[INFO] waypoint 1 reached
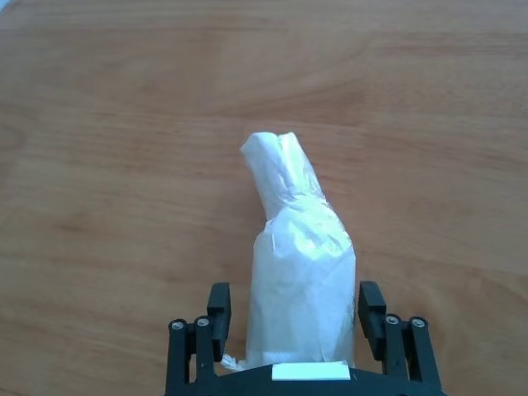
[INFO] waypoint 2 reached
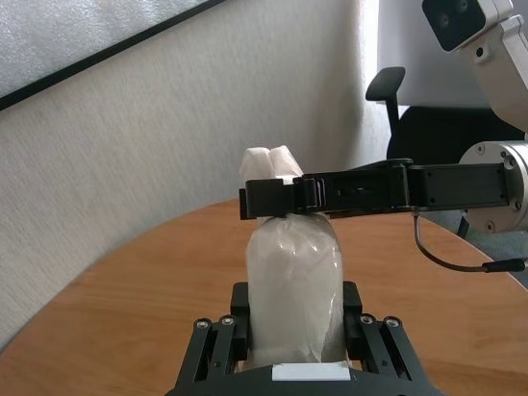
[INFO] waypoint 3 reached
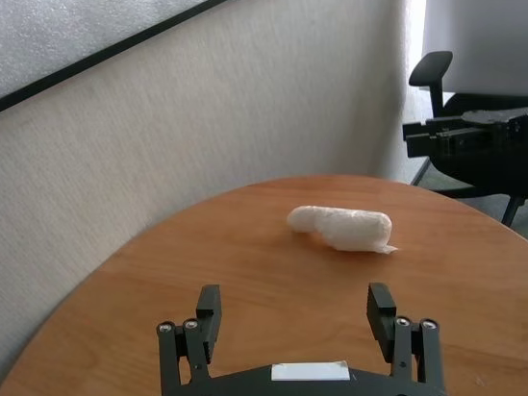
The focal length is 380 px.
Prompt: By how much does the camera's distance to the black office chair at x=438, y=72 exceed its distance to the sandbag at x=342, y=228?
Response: 66.8 centimetres

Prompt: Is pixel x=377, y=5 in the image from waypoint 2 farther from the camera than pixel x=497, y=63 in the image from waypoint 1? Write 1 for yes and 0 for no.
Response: 1

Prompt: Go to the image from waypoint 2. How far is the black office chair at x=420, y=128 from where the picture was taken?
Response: 121.6 centimetres

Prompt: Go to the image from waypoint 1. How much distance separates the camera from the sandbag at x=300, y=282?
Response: 15.0 centimetres

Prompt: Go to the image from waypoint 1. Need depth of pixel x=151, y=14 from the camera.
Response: 30.5 centimetres

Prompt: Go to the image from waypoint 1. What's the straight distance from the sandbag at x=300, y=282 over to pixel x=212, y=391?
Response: 5.8 centimetres

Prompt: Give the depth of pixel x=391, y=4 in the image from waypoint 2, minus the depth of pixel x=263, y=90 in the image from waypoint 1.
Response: 88.6 centimetres

